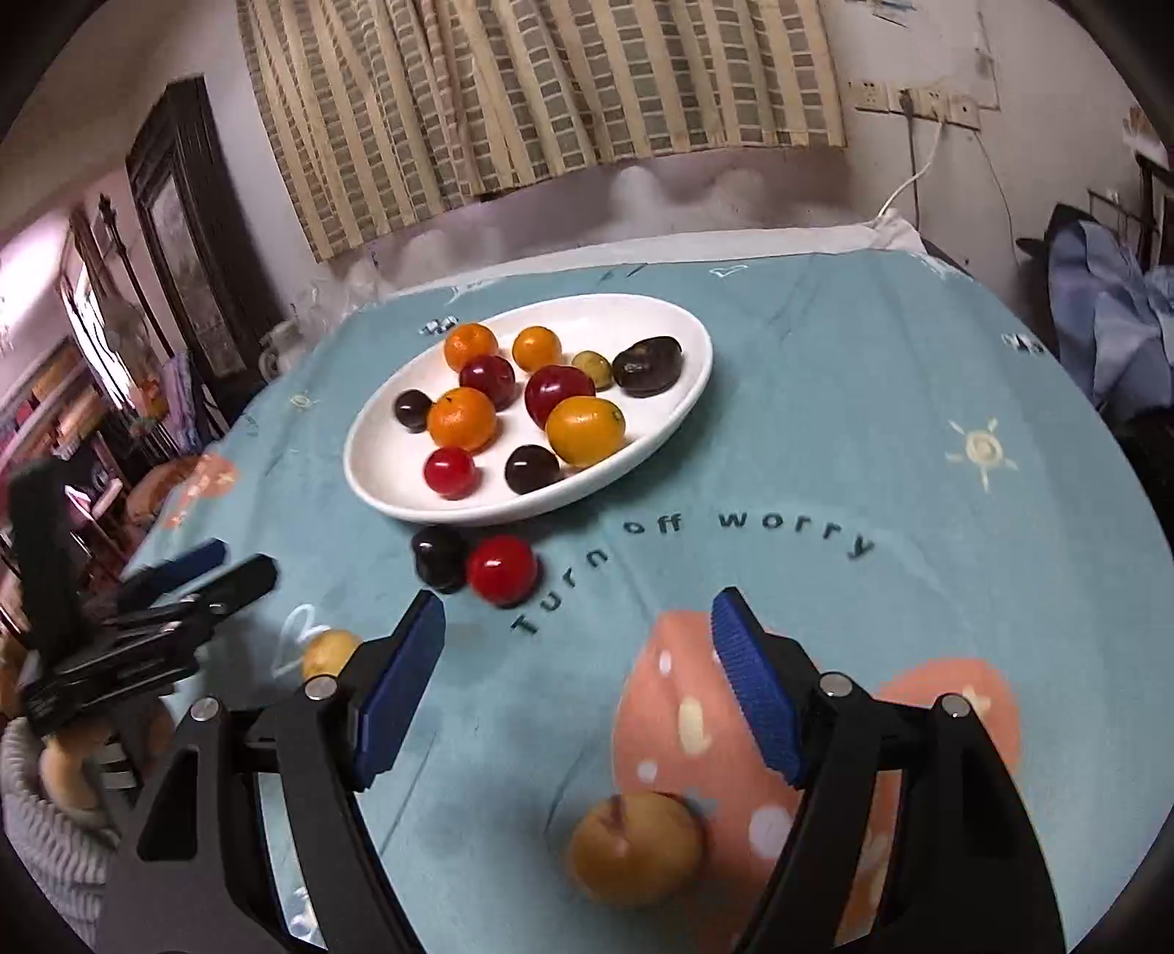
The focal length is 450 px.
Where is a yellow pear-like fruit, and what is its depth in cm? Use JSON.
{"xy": [637, 846], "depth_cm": 9.3}
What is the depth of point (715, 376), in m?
0.28
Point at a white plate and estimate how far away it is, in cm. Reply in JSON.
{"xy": [385, 459], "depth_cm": 29.9}
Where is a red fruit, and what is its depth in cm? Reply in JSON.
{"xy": [503, 568], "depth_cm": 19.3}
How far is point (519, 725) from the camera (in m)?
0.15
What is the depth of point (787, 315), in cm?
31.4
